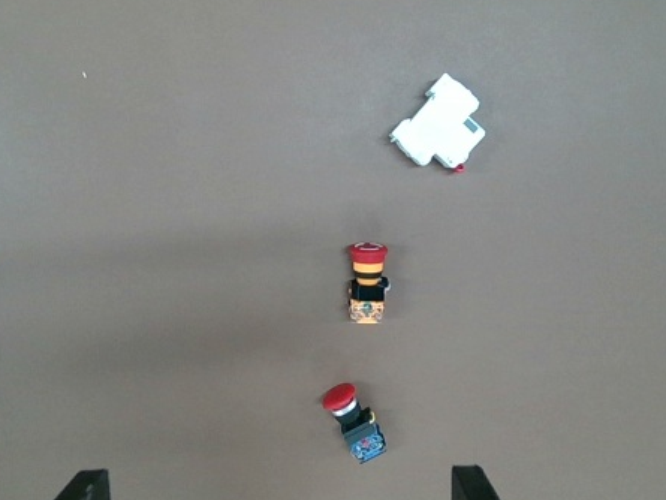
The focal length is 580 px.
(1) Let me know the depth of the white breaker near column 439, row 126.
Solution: 533 millimeters
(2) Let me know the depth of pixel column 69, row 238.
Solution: 588 millimeters
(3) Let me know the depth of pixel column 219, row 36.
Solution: 558 millimeters
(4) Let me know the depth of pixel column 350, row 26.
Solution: 556 millimeters
